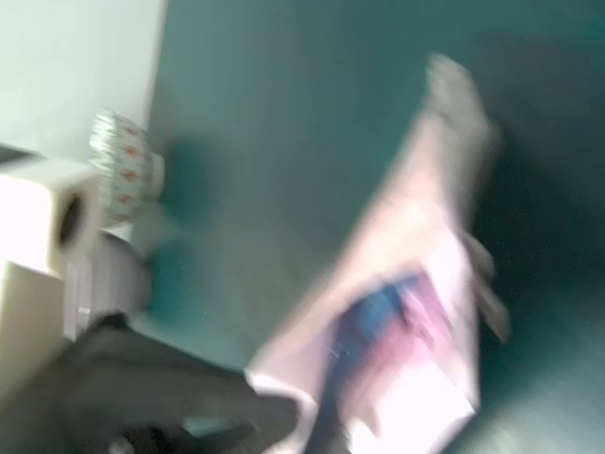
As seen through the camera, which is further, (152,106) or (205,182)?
(152,106)

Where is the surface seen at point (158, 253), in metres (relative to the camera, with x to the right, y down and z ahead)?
(-0.152, 0.026, 0.476)

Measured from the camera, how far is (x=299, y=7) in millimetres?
276

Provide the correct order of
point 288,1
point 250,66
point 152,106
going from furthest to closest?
point 152,106
point 250,66
point 288,1

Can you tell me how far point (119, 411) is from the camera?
0.147 m

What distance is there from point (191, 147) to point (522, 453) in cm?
35.3

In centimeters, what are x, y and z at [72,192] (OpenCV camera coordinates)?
(-7.1, -1.0, 13.9)

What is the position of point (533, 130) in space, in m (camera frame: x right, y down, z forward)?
(0.075, -0.029, 0.149)

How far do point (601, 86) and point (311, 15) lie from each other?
0.173 metres

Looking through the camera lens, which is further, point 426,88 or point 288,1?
point 288,1

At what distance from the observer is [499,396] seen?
15.0 centimetres

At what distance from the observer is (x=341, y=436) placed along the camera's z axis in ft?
0.522

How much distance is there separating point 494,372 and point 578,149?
2.80 inches

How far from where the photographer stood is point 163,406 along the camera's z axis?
15.0cm

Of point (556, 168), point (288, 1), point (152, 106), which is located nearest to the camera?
point (556, 168)

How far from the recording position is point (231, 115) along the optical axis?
34.7cm

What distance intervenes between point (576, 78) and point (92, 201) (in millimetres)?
157

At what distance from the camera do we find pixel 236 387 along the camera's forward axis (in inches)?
6.13

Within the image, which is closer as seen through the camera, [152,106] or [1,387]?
[1,387]

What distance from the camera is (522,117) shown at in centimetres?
15.3

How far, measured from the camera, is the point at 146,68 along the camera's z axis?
1.795 ft

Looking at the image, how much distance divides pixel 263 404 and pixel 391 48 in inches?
6.02

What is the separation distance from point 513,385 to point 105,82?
1.740ft
